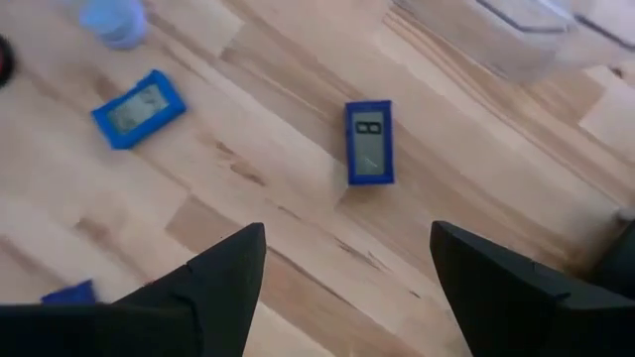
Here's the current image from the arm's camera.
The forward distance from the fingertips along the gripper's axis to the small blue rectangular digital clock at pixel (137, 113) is 153 mm.
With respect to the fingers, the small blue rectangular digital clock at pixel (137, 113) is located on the left.
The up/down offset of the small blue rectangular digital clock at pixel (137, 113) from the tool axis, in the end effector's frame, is 16 mm up.
